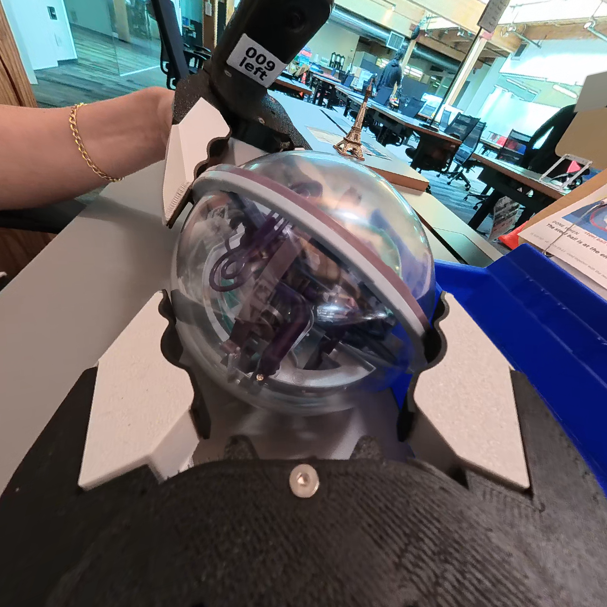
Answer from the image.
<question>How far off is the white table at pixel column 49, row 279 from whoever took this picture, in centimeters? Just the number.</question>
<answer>21.4</answer>
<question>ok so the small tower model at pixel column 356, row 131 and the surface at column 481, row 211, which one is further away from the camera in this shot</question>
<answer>surface at column 481, row 211</answer>
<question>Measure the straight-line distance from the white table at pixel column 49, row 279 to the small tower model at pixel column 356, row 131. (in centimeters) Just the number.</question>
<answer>81.0</answer>
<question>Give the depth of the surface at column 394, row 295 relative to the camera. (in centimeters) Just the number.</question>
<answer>9.3</answer>
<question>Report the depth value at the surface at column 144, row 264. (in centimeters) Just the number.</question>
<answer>25.5</answer>
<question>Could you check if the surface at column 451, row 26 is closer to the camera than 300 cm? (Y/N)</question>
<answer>N</answer>
